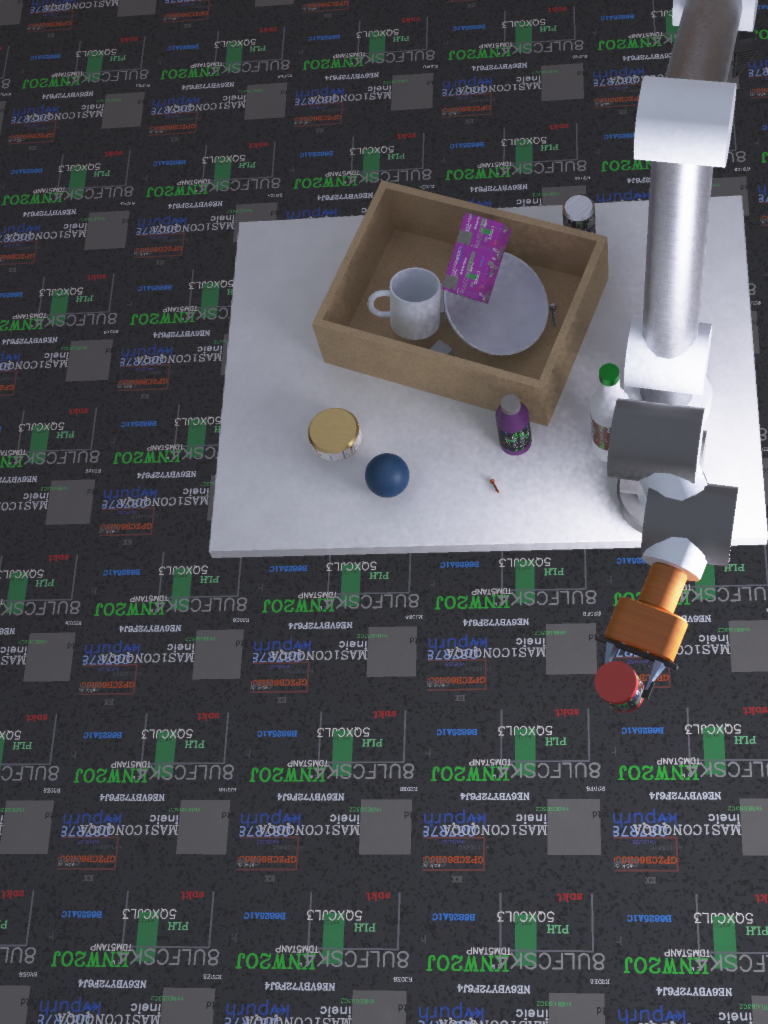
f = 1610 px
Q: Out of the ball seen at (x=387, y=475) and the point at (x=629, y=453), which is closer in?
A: The point at (x=629, y=453) is the nearer one.
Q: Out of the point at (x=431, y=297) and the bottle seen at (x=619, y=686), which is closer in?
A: The bottle seen at (x=619, y=686) is the nearer one.
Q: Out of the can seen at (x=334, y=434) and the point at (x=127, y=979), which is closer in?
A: The can seen at (x=334, y=434) is the nearer one.
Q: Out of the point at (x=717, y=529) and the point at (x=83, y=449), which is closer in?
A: The point at (x=717, y=529) is the nearer one.
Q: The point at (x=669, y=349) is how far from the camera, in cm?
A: Estimated at 241 cm.
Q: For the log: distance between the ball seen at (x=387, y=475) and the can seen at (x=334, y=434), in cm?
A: Around 14 cm.
